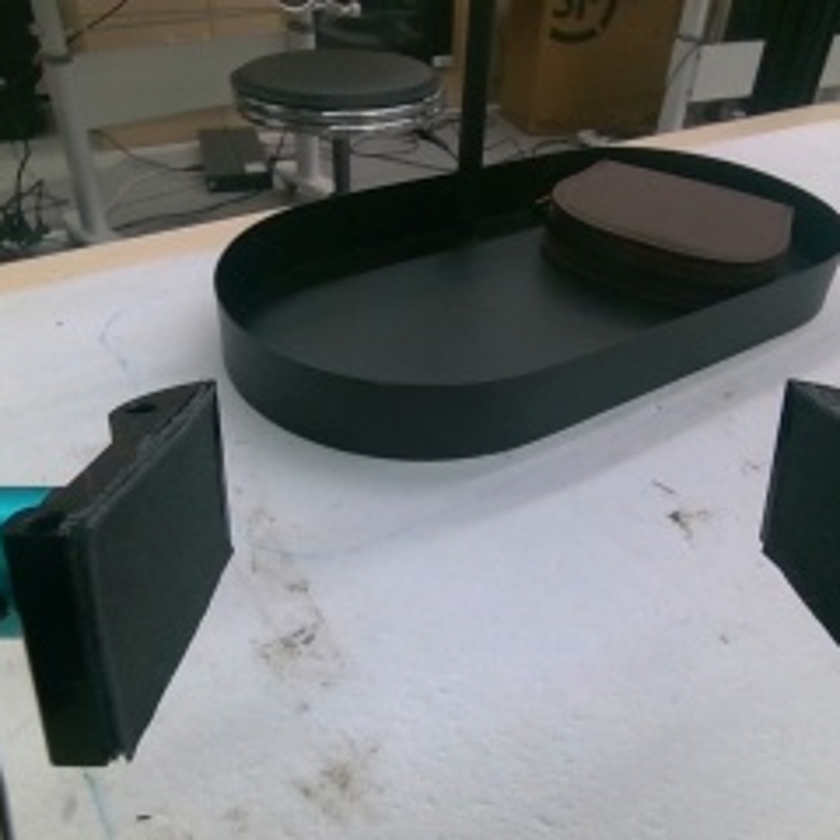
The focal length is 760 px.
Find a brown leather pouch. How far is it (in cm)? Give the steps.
Position in the image: (670, 236)
Opposite edges: (547, 210), (782, 265)
Size in the image = √((782 − 547)² + (265 − 210)²) = 241 px
Actual size ≈ 10.7 cm
Distance = focal length × actual size / size in the image = 760 × 10.7 / 241 = 33.7 cm
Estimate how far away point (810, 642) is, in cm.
19.2
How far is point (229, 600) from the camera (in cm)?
19.4
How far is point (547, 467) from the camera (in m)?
0.243
